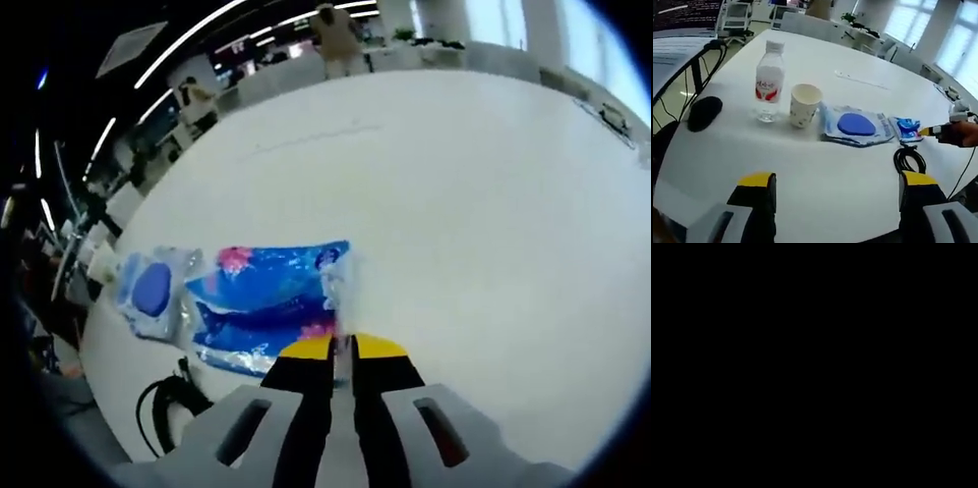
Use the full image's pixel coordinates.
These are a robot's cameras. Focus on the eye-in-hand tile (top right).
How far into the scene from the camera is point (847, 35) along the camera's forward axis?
3869 millimetres

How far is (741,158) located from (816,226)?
6.68 inches

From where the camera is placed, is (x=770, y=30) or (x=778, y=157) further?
(x=770, y=30)

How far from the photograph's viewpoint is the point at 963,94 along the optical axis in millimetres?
1558

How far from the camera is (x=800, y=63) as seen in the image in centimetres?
58.9

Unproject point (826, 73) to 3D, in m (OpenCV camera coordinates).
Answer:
(0.040, -0.192, 0.580)

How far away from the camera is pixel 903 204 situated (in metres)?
0.075

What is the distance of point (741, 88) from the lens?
0.378 meters

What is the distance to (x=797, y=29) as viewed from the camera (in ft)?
3.352

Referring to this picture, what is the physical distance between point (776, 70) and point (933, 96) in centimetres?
119.0

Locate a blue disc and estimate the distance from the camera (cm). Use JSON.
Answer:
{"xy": [853, 126], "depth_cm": 36.8}

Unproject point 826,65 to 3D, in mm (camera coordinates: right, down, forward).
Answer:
(48, -256, 650)

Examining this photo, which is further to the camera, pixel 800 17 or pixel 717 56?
pixel 717 56

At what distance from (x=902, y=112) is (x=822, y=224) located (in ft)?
1.673

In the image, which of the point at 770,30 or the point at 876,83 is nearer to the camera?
the point at 876,83

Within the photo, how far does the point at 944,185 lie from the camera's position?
0.286 m

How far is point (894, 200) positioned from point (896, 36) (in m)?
4.409

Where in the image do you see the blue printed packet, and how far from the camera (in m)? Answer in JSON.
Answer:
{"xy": [907, 128], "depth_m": 0.405}

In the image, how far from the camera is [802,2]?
256.5 centimetres
